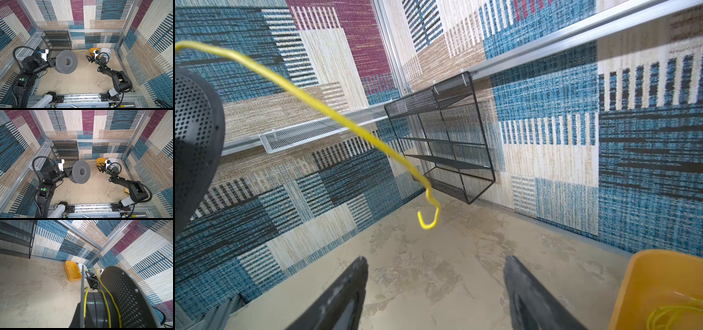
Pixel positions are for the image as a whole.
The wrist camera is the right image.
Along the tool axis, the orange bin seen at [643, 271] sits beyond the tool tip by 11 centimetres.
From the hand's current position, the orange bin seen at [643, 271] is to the right.
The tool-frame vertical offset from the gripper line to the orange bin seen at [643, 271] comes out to 17 centimetres down.
